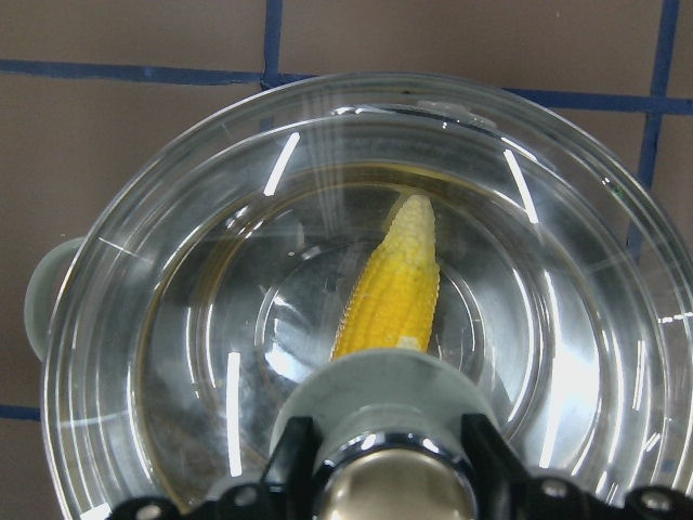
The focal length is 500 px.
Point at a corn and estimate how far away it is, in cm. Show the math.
Position in the image: (391, 308)
Opposite edges: (362, 273), (436, 294)
Span in pixels = sqrt((436 - 362)^2 + (294 - 273)^2) = 77 px
Actual span: about 3.9 cm
Distance = focal length * actual span / span in pixels = 500 * 3.9 / 77 = 25.3 cm
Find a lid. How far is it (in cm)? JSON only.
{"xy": [210, 282], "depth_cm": 26.4}
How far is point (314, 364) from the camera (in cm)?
29.8
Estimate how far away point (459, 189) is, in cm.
22.1
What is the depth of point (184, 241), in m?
0.22
